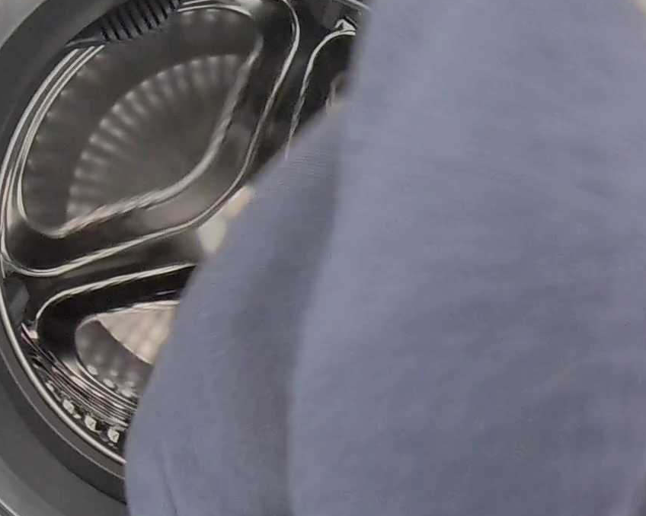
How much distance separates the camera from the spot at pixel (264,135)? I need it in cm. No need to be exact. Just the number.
41
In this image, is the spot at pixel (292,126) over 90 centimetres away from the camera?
No.
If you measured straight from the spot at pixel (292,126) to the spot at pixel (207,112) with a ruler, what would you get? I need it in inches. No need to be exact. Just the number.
3
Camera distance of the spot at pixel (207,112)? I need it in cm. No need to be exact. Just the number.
40
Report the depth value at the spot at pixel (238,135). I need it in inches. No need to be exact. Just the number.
16
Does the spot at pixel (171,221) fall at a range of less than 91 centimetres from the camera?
Yes.
